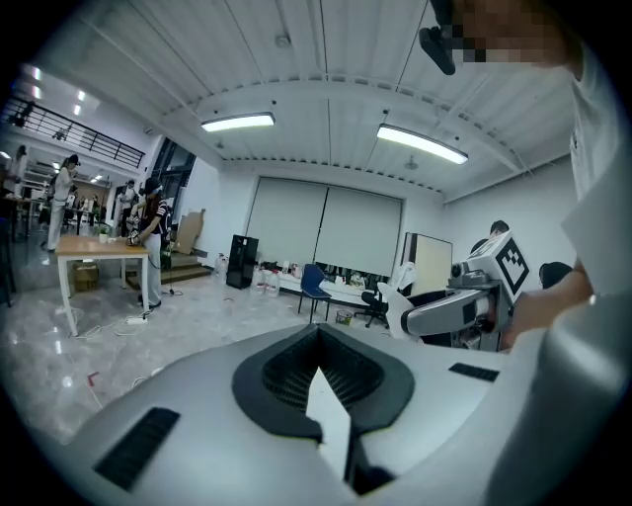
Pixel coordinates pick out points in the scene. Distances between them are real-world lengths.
Measured point to point, the spot at (x=379, y=233) and the spot at (x=410, y=230) are 71 cm apart.
The distance between the lens and the spot at (x=199, y=341) is 117 cm.
In camera coordinates, the spot at (x=183, y=223) has a depth of 341 cm.
Relative to the camera, the spot at (x=363, y=232) sits at a depth of 334 cm.
The spot at (x=298, y=218) lies at roughly 347 cm from the camera.
Between the spot at (x=244, y=308) and the spot at (x=410, y=230), the one closer to the camera is the spot at (x=244, y=308).
The spot at (x=379, y=233) sits 330 cm from the camera.
